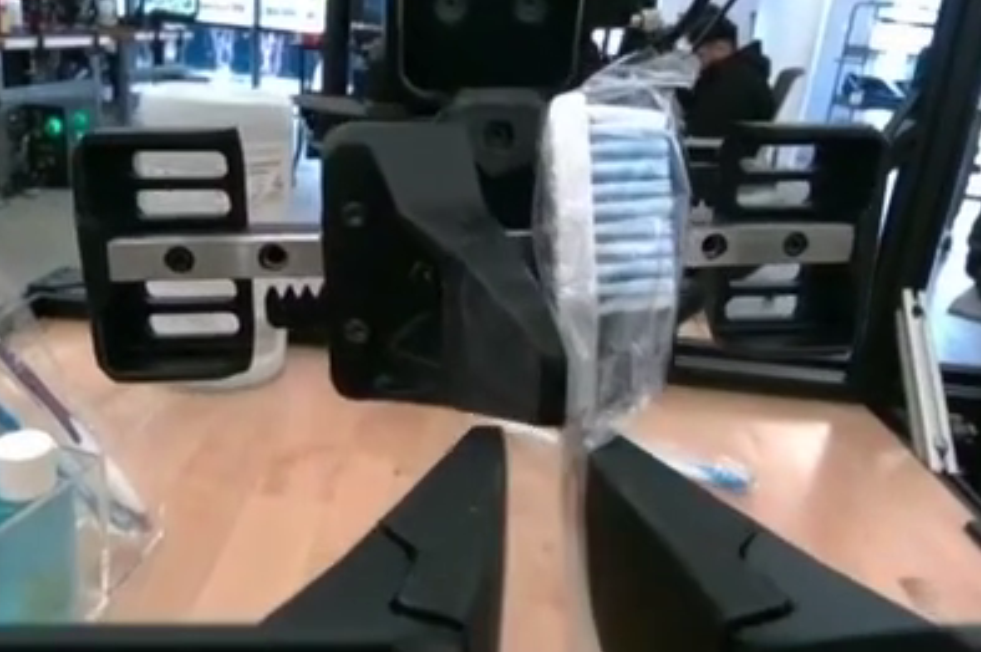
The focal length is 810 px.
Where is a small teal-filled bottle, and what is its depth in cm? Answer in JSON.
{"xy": [31, 538], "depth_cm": 31.6}
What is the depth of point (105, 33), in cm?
463.8
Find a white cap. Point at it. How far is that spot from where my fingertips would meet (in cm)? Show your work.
Where the fingertips would meet: at (534, 452), depth ≈ 11.0 cm
White cap: at (23, 451), depth ≈ 31.9 cm
Ahead = object depth - fingertip depth = 31.9 - 11.0 = 20.9 cm
Right of the fingertips ≈ -18.4 cm
Down from the fingertips ≈ 3.7 cm
Total distance = √(ahead² + right² + down²) = √(20.9² + (-18.4)² + 3.7²) = 28.1 cm
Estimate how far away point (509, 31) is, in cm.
19.6
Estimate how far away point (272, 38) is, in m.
4.791
